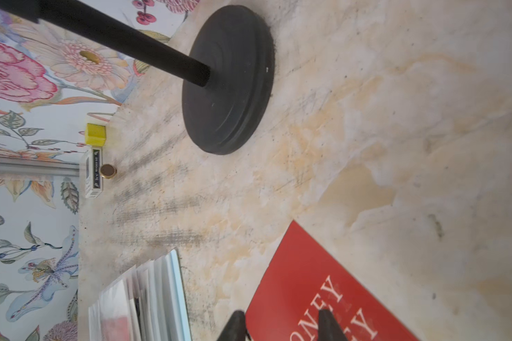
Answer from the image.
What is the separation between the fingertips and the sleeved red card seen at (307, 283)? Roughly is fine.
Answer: 5 cm
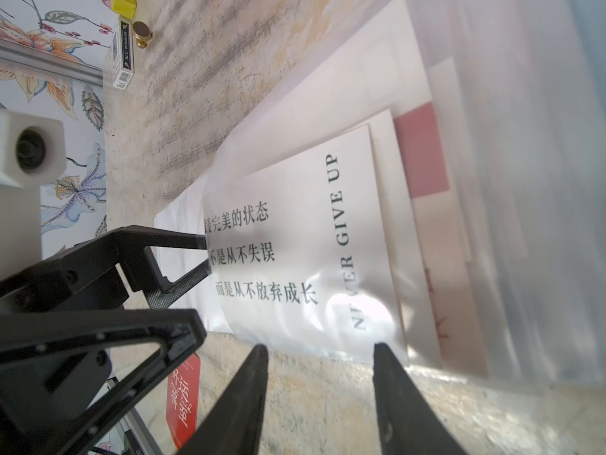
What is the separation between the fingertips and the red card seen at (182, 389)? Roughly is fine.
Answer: 33 cm
